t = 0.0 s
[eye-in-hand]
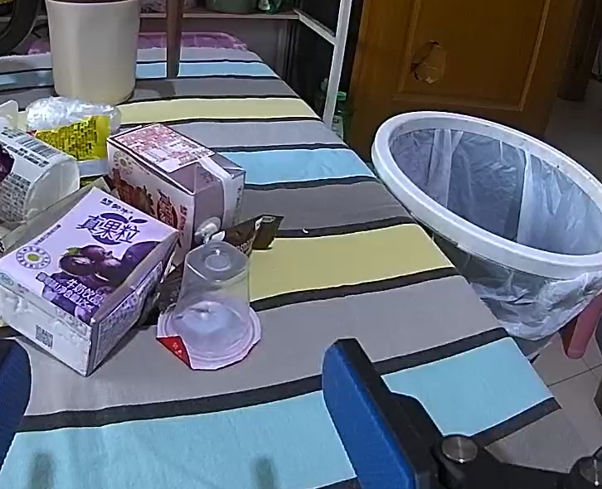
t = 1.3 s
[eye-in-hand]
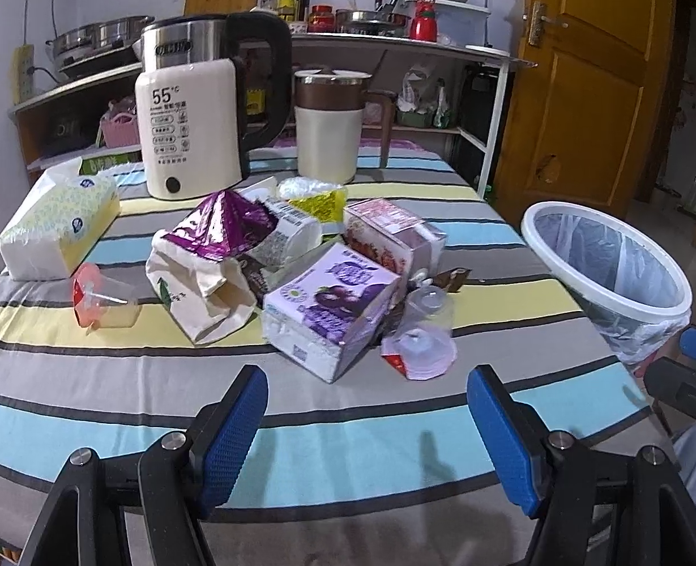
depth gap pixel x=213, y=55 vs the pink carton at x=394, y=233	8.7 centimeters.
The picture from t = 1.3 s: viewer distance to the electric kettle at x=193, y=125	33.5 centimeters.
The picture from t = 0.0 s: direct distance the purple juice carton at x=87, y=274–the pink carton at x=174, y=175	6.9 centimeters.
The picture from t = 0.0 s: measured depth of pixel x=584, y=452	20.8 centimeters.
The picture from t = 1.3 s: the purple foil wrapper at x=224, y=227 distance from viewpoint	19.7 centimeters.
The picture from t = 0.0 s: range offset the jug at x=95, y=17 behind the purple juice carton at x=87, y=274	15.7 centimeters.
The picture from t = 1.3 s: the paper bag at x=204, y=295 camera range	20.6 centimeters.
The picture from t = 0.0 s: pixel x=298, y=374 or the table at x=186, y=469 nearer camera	The table at x=186, y=469.
